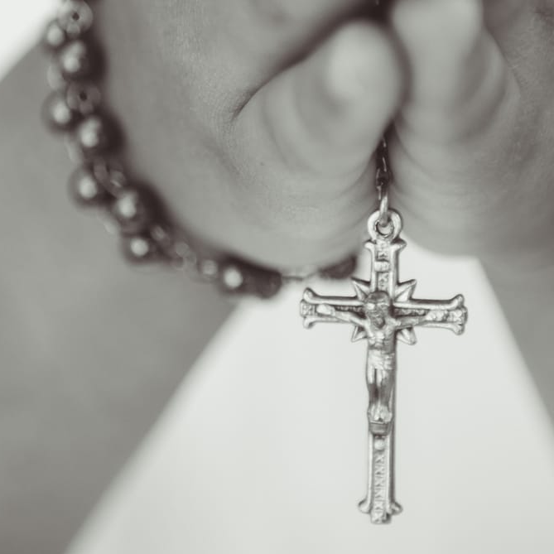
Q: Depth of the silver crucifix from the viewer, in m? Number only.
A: 0.206
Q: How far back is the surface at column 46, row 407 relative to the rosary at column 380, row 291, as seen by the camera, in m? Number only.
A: 0.052
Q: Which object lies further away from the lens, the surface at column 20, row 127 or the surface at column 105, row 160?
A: surface at column 20, row 127
